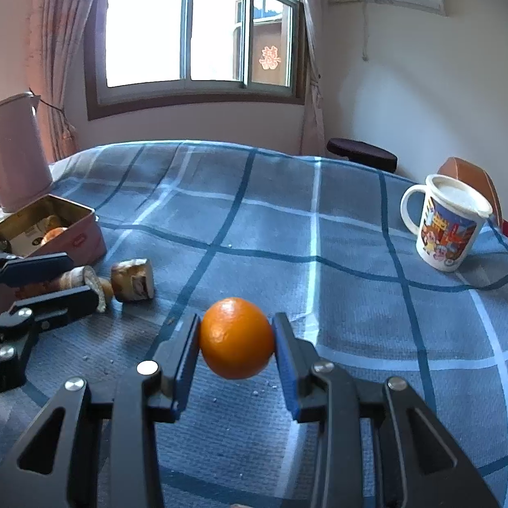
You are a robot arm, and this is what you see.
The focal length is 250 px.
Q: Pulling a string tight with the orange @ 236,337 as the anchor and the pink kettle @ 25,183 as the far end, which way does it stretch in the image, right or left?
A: Left.
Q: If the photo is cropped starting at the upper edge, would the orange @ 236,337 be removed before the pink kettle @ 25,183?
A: No.
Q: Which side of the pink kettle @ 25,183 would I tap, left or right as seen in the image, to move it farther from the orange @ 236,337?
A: Right.
